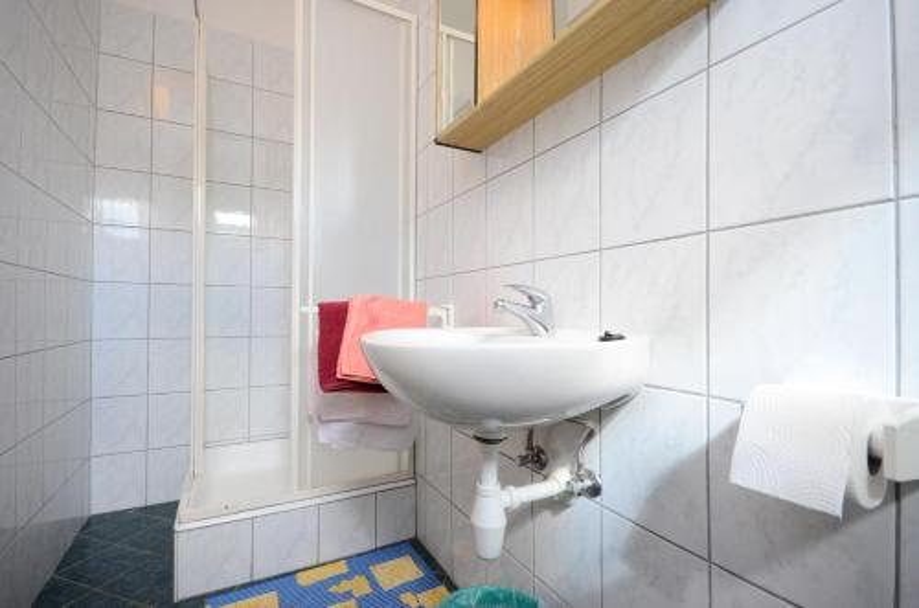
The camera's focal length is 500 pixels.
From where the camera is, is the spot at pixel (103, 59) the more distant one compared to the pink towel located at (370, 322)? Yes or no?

Yes

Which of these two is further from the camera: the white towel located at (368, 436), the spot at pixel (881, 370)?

white towel located at (368, 436)

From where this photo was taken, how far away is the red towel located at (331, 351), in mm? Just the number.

1236

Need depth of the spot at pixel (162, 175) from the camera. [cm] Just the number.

195.3

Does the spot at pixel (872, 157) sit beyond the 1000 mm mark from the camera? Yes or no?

No

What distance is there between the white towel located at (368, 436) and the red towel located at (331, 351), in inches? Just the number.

10.7

